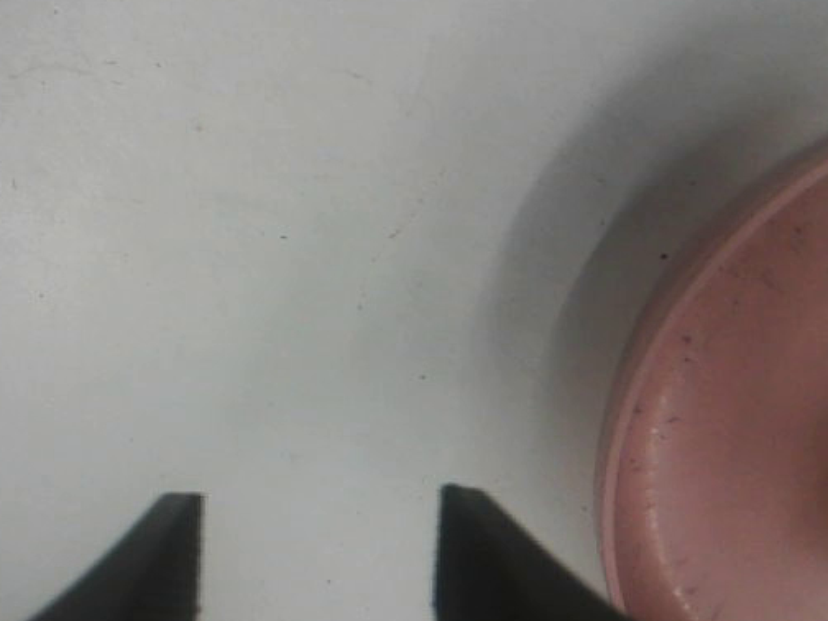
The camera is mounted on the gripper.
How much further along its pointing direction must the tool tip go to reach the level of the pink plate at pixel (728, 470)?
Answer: 10.8 centimeters
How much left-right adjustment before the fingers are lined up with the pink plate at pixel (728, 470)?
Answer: 12.2 centimeters to the right
